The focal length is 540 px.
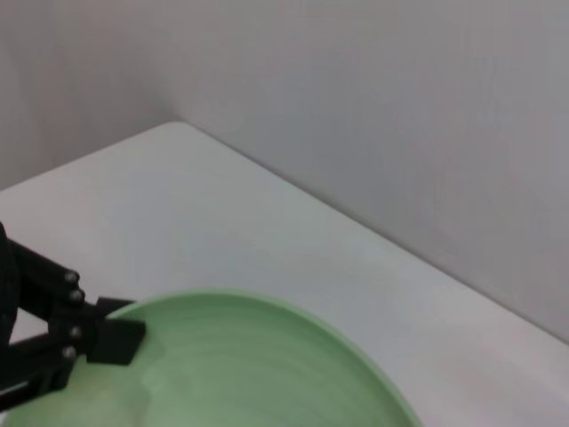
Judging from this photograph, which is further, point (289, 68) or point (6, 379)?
point (289, 68)

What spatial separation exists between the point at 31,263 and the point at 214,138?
1.456ft

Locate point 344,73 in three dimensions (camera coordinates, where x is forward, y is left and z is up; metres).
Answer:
(0.469, -0.047, 0.123)

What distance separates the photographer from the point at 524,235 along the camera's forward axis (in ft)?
1.365

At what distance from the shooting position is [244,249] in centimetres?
52.4

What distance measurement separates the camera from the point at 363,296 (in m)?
0.467

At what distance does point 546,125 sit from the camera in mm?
359

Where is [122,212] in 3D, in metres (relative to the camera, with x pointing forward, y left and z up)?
(0.582, 0.181, 0.003)

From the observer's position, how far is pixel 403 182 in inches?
19.09

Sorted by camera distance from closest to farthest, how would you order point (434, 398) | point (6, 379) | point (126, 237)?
point (6, 379), point (434, 398), point (126, 237)

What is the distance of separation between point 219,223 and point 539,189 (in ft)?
1.008

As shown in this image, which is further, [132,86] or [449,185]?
[132,86]

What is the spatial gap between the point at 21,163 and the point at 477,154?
1210 mm

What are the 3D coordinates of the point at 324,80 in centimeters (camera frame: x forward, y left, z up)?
(49.3, -3.1, 12.3)

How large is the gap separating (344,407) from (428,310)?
0.596 feet

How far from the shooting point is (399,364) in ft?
1.344

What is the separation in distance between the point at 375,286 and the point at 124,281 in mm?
227

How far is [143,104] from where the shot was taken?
818 millimetres

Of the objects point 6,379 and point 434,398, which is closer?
point 6,379

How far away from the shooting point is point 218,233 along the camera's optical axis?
1.791 ft

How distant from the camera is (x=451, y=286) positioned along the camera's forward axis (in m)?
0.475

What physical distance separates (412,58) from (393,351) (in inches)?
8.85

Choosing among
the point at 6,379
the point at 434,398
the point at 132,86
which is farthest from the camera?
the point at 132,86
